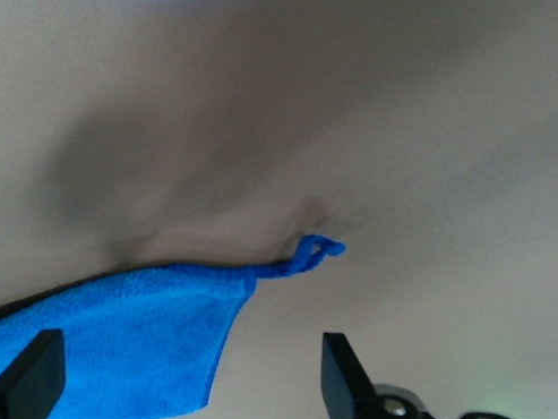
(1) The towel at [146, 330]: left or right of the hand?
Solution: Left.
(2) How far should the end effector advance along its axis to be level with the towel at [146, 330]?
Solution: Around 0.035 m.
